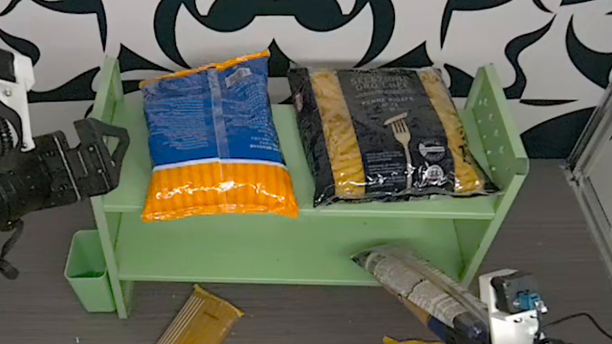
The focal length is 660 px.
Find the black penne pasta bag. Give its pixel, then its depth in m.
(372, 133), 0.809 m
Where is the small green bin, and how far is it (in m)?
(92, 281), 0.952 m
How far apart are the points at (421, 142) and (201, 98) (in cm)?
27.9
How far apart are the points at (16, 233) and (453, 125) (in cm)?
53.9
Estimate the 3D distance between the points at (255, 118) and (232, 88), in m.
0.082
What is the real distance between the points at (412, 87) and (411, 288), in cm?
29.6
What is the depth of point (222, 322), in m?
0.995
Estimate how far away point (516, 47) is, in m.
1.091
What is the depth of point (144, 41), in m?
1.085
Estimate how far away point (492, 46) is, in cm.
109.4
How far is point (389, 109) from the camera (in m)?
0.833
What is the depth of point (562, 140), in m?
1.245
